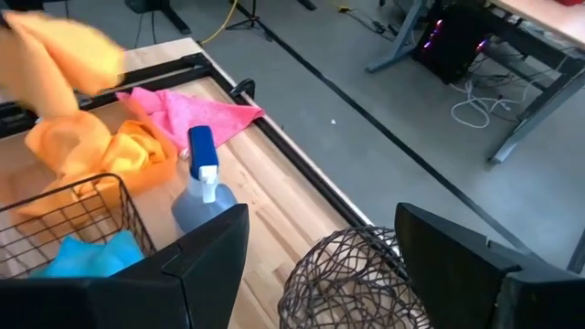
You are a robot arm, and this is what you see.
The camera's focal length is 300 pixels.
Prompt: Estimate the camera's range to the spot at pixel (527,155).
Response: 2.34 m

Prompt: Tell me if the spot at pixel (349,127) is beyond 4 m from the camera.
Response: no

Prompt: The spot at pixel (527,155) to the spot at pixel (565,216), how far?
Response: 0.53 m

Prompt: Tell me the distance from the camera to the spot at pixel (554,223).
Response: 1.96 m

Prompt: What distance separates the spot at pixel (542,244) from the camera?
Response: 1.83 m

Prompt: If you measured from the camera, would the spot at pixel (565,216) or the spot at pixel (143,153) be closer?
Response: the spot at pixel (143,153)

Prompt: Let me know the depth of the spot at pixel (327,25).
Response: 2.95 m

